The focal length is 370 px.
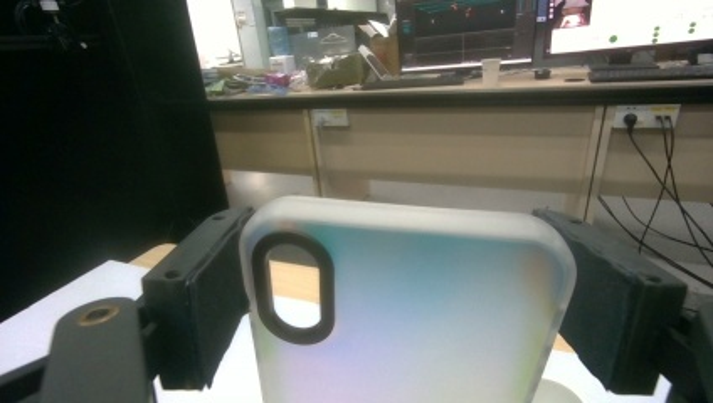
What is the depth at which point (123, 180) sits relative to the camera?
4.431 ft

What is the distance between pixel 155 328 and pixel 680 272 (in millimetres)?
1925

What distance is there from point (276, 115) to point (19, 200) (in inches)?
40.43

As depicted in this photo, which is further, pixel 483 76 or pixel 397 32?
pixel 397 32

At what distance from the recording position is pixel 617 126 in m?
1.263

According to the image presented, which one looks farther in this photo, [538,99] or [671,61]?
[671,61]

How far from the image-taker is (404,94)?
1.322 m

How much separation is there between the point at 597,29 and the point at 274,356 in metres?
1.883

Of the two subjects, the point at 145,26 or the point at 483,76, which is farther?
the point at 483,76

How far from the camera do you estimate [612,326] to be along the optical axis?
7.5 cm

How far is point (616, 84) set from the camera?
42.23 inches

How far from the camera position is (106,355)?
0.056 m

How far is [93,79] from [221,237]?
150.7 cm

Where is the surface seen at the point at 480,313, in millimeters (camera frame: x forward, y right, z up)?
(79, 27, -24)

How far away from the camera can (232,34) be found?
11.517ft

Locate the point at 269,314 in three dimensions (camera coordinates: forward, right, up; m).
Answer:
(0.086, -0.020, -0.027)

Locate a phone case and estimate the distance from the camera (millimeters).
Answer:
[412,309], 81 millimeters

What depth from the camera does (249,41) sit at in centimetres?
348.8
